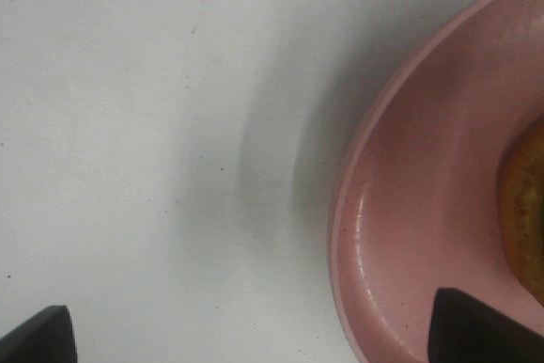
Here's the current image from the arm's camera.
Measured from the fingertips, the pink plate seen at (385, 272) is 11.5 cm away.
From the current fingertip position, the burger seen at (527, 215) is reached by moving 11.4 cm to the right, 0.2 cm up and 7.1 cm forward.
